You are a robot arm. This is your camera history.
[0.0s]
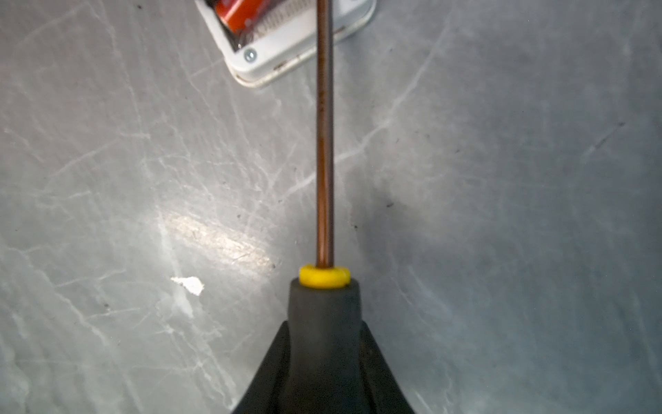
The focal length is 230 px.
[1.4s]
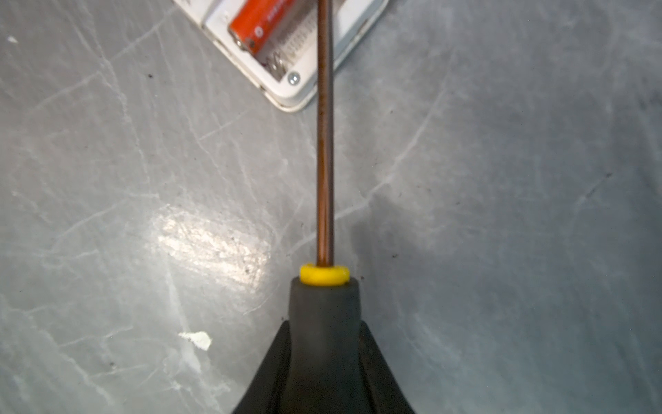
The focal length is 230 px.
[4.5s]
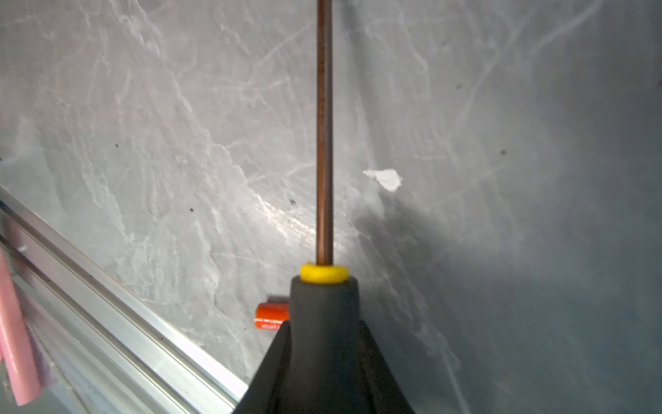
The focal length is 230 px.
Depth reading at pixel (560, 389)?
3.0 in
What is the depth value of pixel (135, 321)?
5.8 in
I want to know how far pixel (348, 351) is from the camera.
2.6 in
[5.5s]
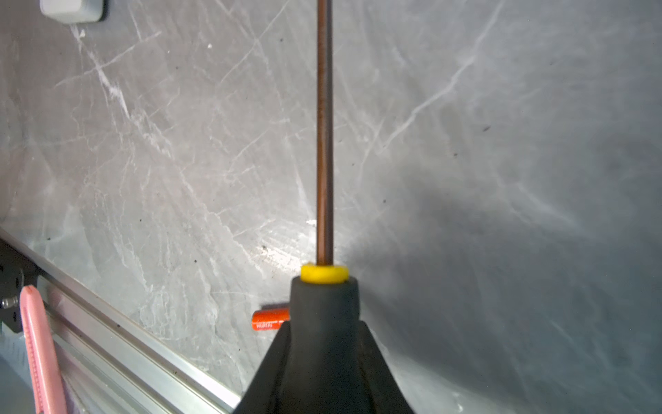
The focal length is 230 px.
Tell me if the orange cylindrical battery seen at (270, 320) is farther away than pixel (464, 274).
yes
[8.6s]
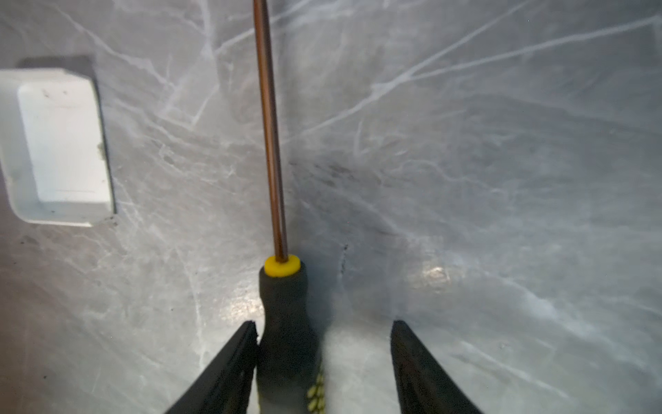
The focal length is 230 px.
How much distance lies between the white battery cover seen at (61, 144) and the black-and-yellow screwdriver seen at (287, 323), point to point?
4.6 in
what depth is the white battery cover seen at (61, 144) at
3.8 in
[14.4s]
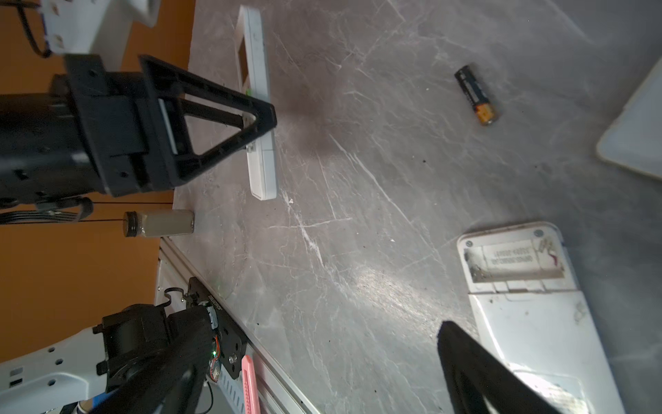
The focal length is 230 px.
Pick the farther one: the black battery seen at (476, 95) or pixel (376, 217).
pixel (376, 217)
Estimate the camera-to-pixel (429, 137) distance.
7.5 in
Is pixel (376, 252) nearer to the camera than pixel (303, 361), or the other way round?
pixel (376, 252)
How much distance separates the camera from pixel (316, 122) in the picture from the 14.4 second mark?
10.6 in
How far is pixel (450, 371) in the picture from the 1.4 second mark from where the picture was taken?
3.9 in
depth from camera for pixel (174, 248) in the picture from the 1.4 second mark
3.7 in
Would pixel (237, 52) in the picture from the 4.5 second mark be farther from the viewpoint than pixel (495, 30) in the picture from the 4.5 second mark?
yes
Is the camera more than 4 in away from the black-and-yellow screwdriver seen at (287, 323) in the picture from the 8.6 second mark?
no
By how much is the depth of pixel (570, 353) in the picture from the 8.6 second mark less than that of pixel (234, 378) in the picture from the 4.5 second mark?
1.1 in
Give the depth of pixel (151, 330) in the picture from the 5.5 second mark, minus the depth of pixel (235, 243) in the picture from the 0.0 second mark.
3.3 in
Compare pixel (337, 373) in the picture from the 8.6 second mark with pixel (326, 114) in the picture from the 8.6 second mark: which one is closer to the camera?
pixel (326, 114) in the picture from the 8.6 second mark
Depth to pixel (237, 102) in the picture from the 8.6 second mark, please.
3.6 in
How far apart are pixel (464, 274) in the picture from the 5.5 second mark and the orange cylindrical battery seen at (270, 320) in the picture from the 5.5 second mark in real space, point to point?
4.1 in
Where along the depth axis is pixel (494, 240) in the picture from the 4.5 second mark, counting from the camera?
3.0 in
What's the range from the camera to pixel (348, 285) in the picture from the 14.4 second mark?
9.3 in
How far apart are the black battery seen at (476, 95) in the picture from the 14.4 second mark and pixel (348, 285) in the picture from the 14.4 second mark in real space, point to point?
7.3 in
